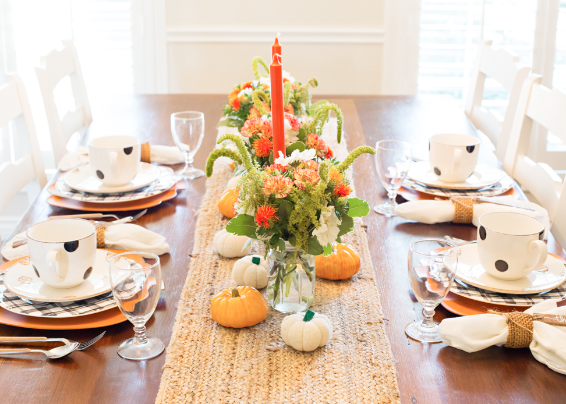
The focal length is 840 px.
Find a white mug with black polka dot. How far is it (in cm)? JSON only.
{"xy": [62, 251], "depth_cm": 134.8}
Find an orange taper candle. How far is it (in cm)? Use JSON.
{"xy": [277, 105], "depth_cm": 130.4}
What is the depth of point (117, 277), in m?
1.245
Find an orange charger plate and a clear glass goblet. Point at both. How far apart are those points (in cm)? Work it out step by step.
Orange charger plate: pixel (111, 205), depth ≈ 176.5 cm
Clear glass goblet: pixel (137, 300), depth ≈ 124.4 cm
Gap across the image ≈ 20.0 cm
Depth gap = 176.5 − 124.4 = 52.1 cm
Straight-line distance = √(gap across the image² + depth gap²) = √(20.0² + 52.1²) = 55.8 cm
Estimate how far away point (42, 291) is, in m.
1.368
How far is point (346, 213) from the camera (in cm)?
130.0
